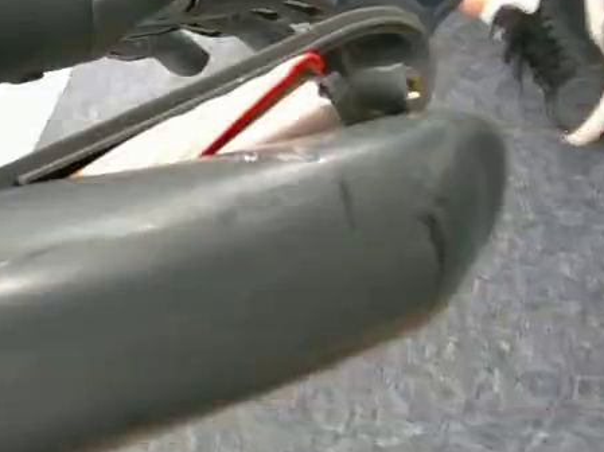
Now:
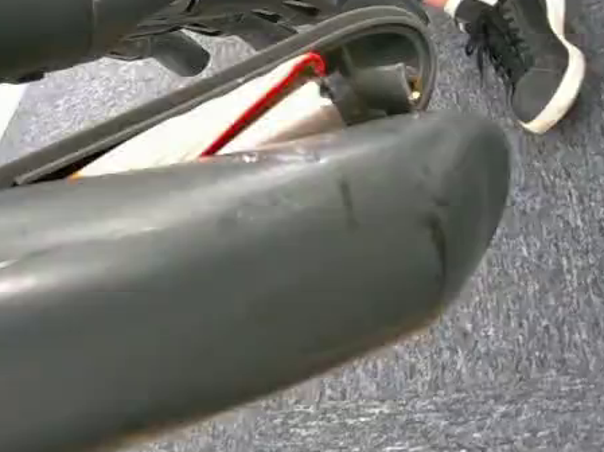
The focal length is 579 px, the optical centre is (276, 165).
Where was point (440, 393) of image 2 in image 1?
[476, 416]
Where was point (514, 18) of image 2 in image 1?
[554, 25]
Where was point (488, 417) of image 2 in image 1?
[527, 443]
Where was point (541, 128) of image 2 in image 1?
[584, 140]
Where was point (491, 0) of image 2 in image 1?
[530, 7]
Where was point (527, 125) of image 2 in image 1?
[569, 137]
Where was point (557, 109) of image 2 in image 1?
[601, 120]
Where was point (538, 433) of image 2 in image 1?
out of view
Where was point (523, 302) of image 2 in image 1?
[565, 322]
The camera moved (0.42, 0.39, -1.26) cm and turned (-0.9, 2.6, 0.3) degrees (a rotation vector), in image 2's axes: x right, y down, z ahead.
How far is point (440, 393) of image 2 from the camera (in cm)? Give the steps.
In image 1: (476, 416)
Lens distortion: small
Without the rotation = (476, 416) rotated by (0.9, -2.6, -0.3) degrees = (447, 401)
Disparity in y = 401 - 393 = 8 px, too small to triangulate
Estimated depth ~ 62.5 cm
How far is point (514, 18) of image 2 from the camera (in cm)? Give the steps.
In image 1: (554, 25)
Lens distortion: small
Without the rotation = (554, 25) rotated by (0.9, -2.6, -0.3) degrees = (523, 17)
Disparity in x = 523 - 514 = 9 px, too small to triangulate
Estimated depth ~ 71.3 cm
